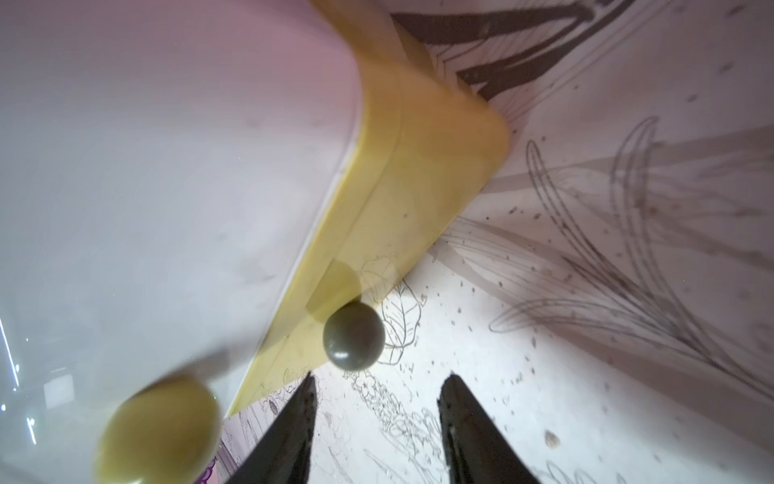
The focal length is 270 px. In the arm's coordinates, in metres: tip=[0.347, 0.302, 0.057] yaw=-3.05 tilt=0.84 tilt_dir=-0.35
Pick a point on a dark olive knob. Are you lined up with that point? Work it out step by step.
Dark olive knob: pixel (354, 335)
Spot straight below the gripper: (455, 343)
Gap right in the picture ≈ -0.024 m
Gap up in the picture ≈ 0.009 m
Picture right, in the arm's axes = (cos(yaw), sin(yaw)) = (cos(-3.05), sin(-3.05)) = (-0.996, -0.091)
Picture up, in the arm's axes = (-sin(yaw), cos(yaw)) = (0.091, -0.996)
Move = gap right × picture right + gap up × picture up = -0.024 × (-0.996, -0.091) + 0.009 × (0.091, -0.996) = (0.025, -0.007) m
Target = tip + move = (0.347, 0.302) + (0.025, -0.007) = (0.372, 0.295) m
Distance to move = √(0.025² + (-0.007)²) = 0.026 m
Lined up (within 0.02 m)? 0.026 ≥ 0.02, so no
